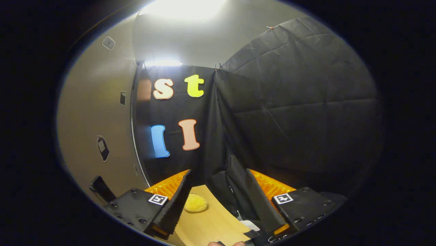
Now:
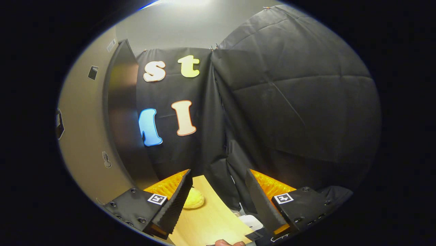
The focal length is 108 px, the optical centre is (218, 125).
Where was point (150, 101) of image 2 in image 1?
[159, 118]
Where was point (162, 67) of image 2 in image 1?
[170, 86]
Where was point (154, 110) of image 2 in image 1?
[163, 127]
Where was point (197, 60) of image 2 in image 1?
[202, 80]
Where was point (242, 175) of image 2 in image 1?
[240, 186]
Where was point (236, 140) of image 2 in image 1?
[234, 155]
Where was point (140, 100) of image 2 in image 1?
[151, 116]
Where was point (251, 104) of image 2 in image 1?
[248, 125]
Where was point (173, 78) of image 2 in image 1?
[180, 97]
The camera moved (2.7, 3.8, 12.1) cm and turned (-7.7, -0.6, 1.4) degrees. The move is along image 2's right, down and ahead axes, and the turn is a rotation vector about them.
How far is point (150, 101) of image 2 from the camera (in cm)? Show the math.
Match in image 1: (159, 118)
Lens distortion: too large to triangulate
Depth by eye ≈ 70.7 cm
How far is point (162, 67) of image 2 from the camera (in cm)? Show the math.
Match in image 1: (170, 86)
Lens distortion: too large to triangulate
Depth by eye ≈ 74.0 cm
